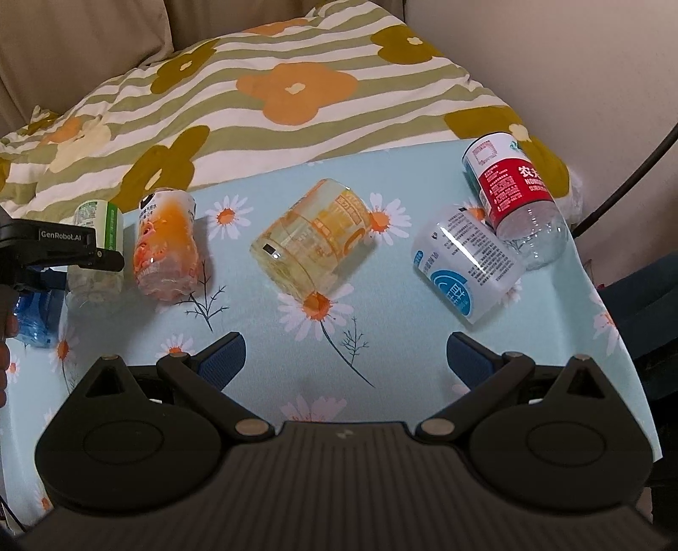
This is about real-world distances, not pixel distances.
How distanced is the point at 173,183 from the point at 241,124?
184mm

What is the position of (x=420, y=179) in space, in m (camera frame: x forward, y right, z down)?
(0.310, 0.079, -0.085)

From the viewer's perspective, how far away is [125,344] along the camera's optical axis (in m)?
0.235

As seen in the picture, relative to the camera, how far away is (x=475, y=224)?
0.214 meters

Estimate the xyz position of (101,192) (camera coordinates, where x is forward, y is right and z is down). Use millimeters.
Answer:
(591, -591, -172)

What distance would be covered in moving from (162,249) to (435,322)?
222 millimetres

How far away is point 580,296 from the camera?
0.208 metres

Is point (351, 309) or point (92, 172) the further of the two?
point (92, 172)

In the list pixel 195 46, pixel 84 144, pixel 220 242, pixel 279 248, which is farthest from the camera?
pixel 195 46

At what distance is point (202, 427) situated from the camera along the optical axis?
0.175 ft

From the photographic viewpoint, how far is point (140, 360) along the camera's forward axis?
0.229 meters

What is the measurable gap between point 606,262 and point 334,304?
747 millimetres

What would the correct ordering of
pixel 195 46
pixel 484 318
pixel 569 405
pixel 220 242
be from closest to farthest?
pixel 569 405, pixel 484 318, pixel 220 242, pixel 195 46

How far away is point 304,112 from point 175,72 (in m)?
0.571

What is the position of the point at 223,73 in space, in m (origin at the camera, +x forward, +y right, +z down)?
(0.679, -0.314, -0.494)

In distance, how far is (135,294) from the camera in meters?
0.258

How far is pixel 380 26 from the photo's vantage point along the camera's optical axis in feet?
2.656

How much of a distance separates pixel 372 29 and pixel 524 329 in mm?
994

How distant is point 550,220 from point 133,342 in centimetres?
38.0

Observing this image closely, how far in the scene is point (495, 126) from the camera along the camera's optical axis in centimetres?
45.1

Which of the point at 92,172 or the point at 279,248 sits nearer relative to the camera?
the point at 279,248

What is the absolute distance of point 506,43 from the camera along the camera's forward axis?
0.643m

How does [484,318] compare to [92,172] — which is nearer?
[484,318]
